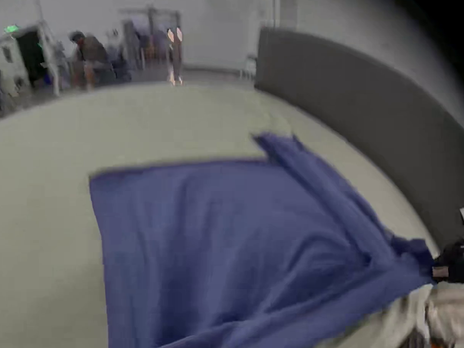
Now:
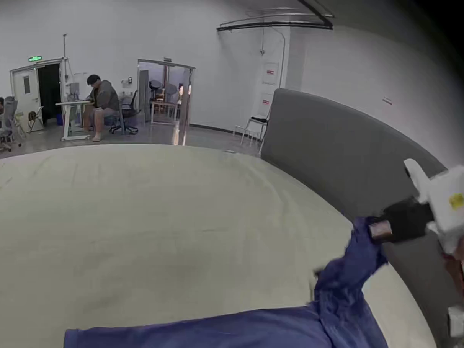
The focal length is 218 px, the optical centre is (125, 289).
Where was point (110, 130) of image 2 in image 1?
[102, 79]
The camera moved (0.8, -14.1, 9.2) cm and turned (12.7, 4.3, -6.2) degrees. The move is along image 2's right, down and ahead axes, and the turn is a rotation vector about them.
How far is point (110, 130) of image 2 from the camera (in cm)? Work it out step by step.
Same point in image 1: (102, 79)
Lens distortion: too large to triangulate
Estimated depth ≈ 370.5 cm
